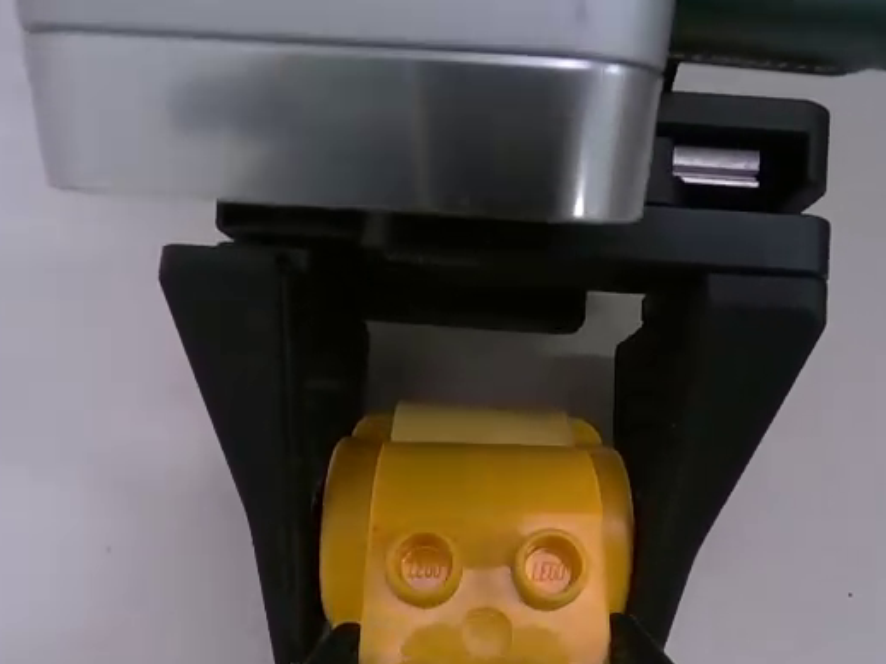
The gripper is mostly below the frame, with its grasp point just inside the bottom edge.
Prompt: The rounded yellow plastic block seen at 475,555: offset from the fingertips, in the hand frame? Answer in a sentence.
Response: The displacement from the fingertips to the rounded yellow plastic block seen at 475,555 in the end-effector frame is 0.1 cm left, 1.7 cm up and 0.2 cm forward.

